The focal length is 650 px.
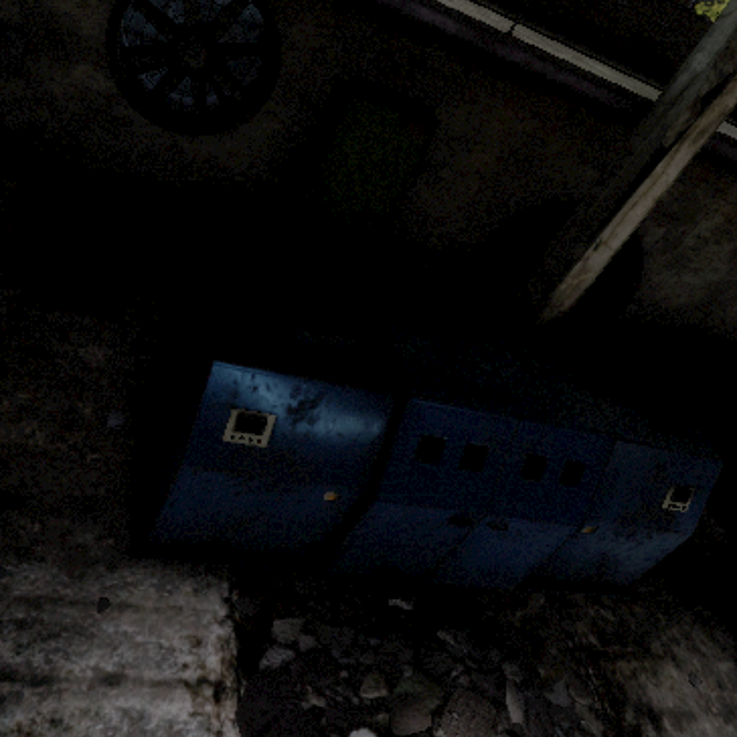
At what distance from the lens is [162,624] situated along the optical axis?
483 centimetres

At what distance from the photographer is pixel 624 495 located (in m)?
6.37

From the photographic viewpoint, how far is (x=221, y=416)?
14.9ft

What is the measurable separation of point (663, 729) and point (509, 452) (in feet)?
9.75

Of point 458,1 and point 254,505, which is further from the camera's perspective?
point 458,1

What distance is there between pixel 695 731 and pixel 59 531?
5.83m

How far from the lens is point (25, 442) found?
523 cm

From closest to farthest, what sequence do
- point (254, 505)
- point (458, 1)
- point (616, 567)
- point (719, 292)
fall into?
point (254, 505) < point (458, 1) < point (616, 567) < point (719, 292)

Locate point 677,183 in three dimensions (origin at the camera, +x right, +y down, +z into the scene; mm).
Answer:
(5083, -3159, 10958)

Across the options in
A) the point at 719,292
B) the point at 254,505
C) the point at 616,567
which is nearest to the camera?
the point at 254,505

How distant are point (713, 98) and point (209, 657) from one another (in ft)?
22.1

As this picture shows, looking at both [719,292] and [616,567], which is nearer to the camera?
[616,567]

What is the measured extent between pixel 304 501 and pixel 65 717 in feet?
6.68

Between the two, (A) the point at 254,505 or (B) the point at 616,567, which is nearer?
(A) the point at 254,505

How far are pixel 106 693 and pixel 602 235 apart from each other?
6.38 m

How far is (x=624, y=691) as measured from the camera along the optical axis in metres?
6.53

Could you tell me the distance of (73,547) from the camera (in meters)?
4.87

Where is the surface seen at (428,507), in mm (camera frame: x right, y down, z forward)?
(440, 1053, 5411)

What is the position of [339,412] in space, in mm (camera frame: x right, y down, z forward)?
(-242, 288, 4887)

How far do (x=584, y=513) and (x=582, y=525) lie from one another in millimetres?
120

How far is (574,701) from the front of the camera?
617cm

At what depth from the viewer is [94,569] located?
4.84 meters

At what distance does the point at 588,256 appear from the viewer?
24.8 feet
